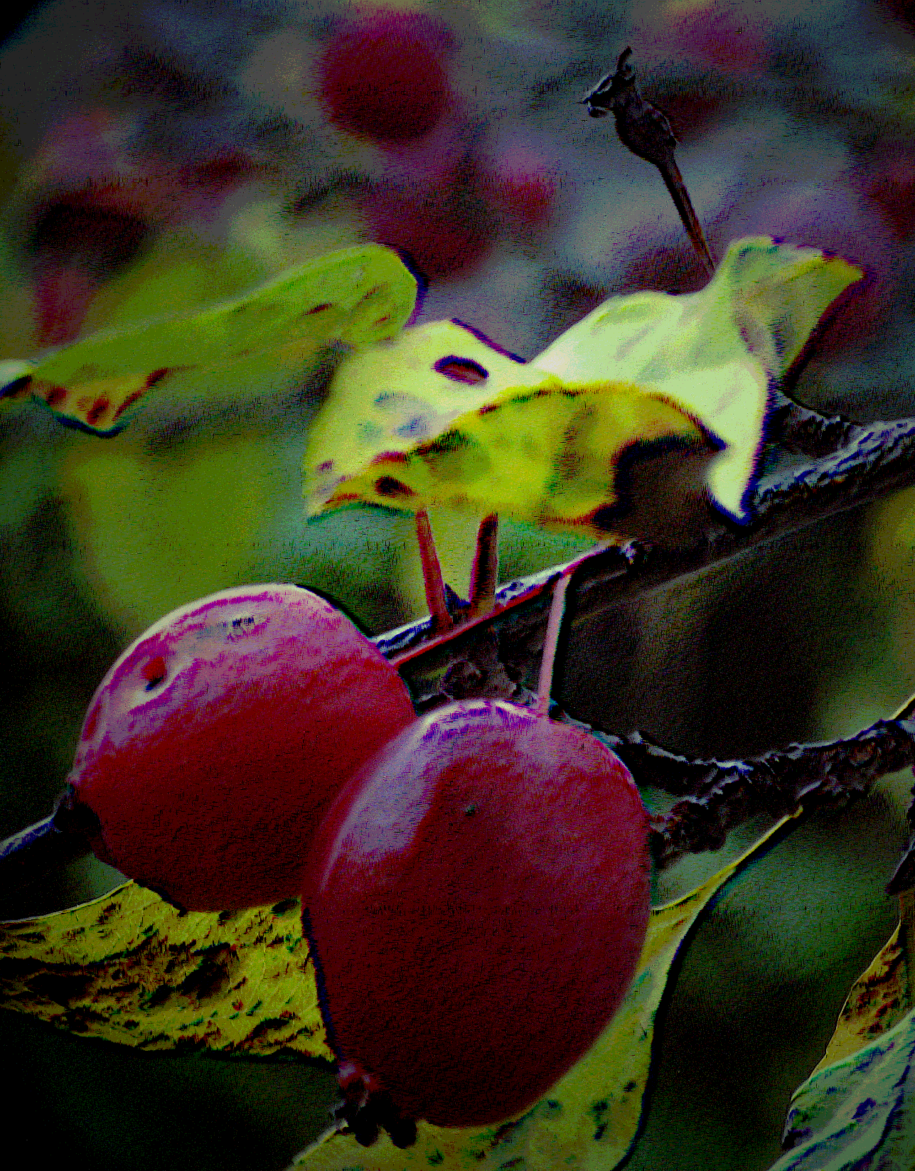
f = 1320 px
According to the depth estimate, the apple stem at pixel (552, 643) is 8.4 cm from the camera.
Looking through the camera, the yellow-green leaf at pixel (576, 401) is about 8.0 cm away.
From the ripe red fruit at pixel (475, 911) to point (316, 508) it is 2.9 cm.
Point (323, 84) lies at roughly 9.3 cm from the camera.
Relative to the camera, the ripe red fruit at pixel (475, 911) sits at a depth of 7.1 cm.
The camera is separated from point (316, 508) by 8.6 cm.
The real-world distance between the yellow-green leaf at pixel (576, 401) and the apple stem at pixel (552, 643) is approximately 1.5 cm.
